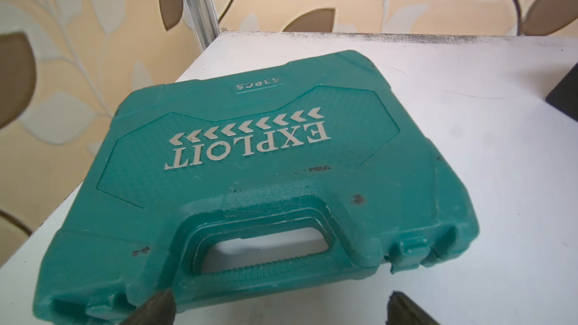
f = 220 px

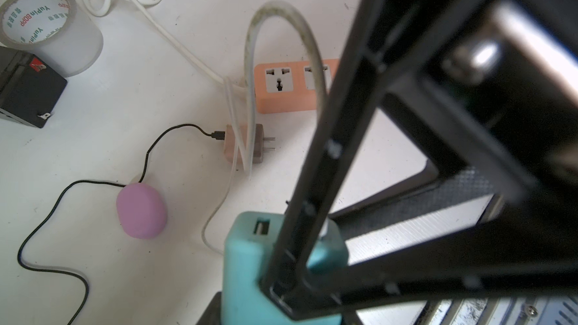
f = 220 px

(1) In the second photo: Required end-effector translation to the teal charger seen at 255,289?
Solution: Left: 0.8 centimeters / up: 2.4 centimeters / back: 1.3 centimeters.
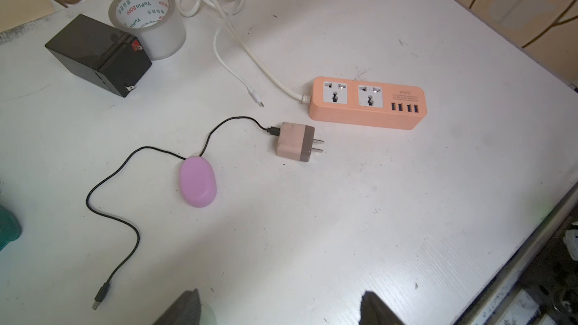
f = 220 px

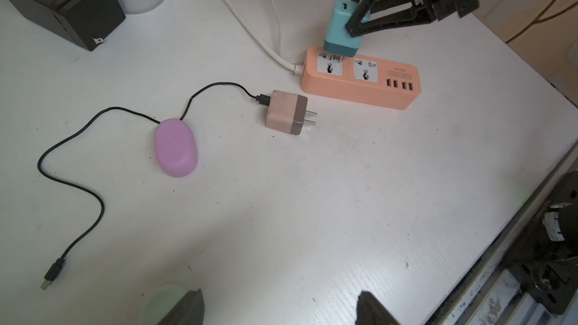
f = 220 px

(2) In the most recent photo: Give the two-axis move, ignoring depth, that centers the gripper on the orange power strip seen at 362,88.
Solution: Right: 10.7 centimeters / up: 5.7 centimeters.
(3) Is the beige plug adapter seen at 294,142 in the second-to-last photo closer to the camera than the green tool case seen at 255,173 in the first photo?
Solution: No.
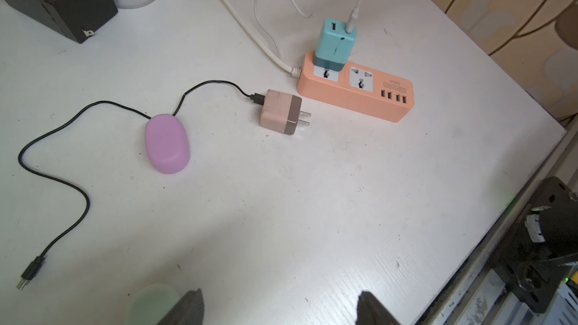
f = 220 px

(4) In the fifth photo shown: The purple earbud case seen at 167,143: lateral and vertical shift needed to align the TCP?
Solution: Left: 11.4 centimeters / up: 1.7 centimeters.
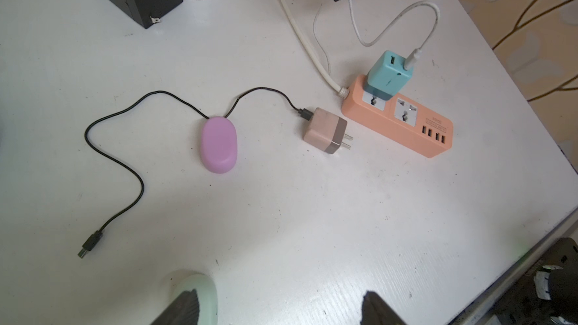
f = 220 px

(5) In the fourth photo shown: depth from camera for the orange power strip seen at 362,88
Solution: 28.4 centimeters.
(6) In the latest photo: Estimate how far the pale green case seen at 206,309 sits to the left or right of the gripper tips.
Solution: Left: 7.2 centimeters.
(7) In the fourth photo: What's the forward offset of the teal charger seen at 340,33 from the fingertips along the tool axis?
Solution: 24.1 centimeters.
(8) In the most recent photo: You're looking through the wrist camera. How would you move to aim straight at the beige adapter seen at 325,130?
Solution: Right: 5.7 centimeters / up: 1.4 centimeters.
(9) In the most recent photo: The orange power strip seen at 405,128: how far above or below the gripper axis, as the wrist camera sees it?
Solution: Up: 1.0 centimeters.
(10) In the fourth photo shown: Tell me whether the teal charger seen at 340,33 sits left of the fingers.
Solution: No.
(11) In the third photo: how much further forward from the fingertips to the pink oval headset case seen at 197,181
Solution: 16.8 centimeters.
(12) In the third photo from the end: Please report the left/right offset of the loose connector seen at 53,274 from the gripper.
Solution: Left: 20.3 centimeters.
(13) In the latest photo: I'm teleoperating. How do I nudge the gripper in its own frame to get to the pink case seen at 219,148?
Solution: Left: 6.5 centimeters / up: 0.8 centimeters / forward: 16.2 centimeters.
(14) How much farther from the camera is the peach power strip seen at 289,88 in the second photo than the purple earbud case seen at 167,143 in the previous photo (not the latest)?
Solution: 4.7 centimeters.
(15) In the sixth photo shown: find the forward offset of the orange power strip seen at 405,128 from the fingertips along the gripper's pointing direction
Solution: 23.0 centimeters.
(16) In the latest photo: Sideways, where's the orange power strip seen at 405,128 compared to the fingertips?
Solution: Right: 17.1 centimeters.
